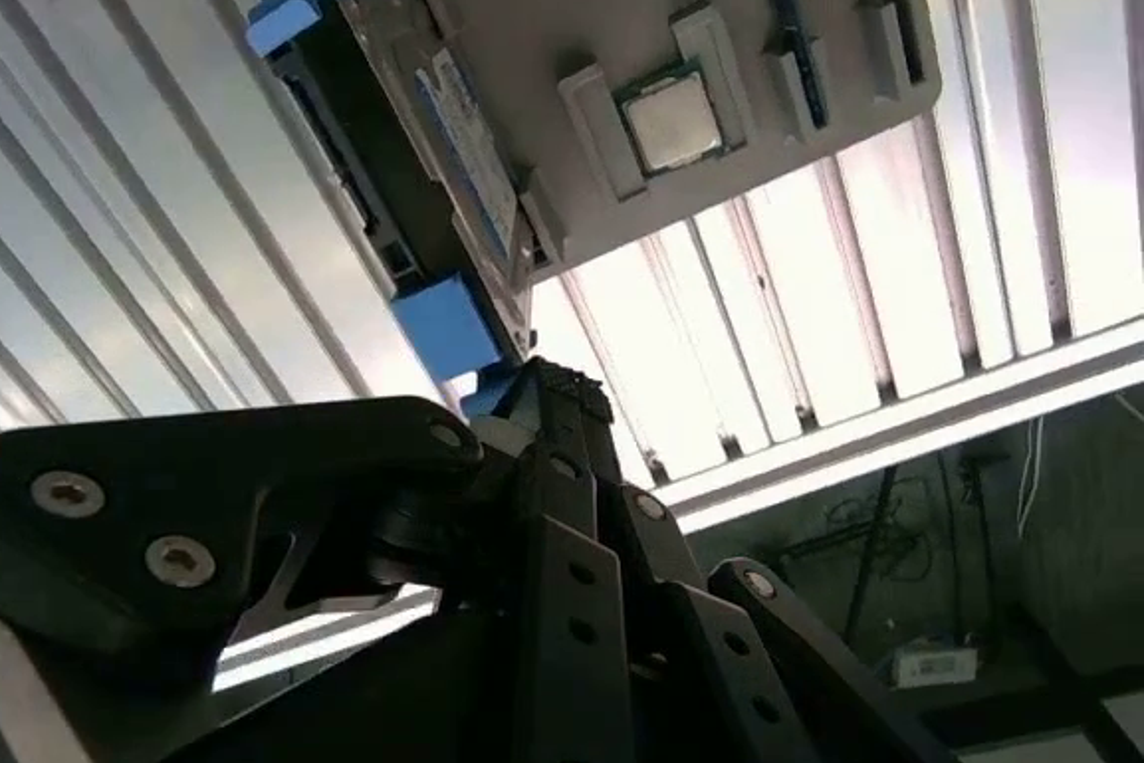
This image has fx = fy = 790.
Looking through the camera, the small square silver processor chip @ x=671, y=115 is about 31.0 centimetres away.
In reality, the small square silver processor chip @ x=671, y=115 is 3.1 centimetres wide.
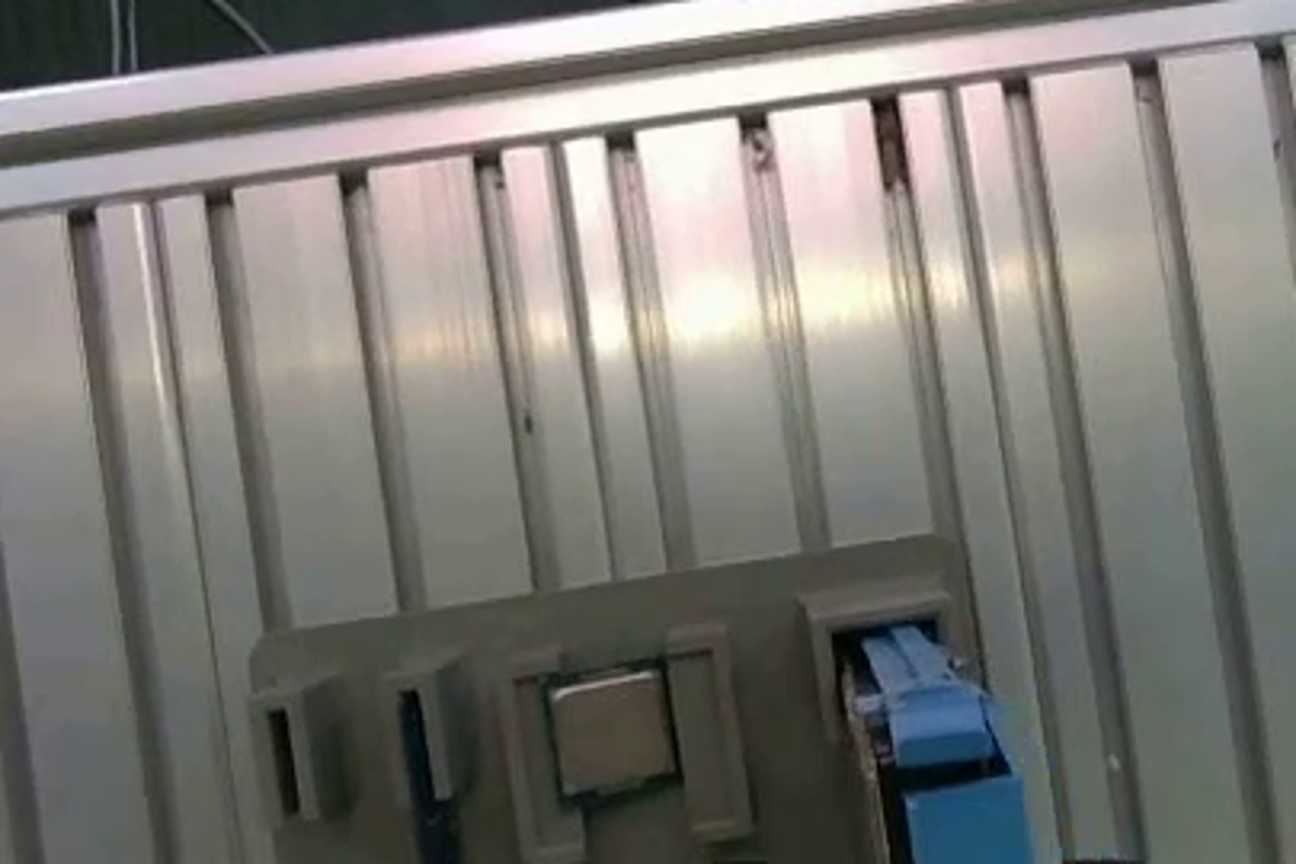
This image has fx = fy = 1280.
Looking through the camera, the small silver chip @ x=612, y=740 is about 35.5 centimetres away.
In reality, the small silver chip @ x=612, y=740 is 3.1 centimetres wide.
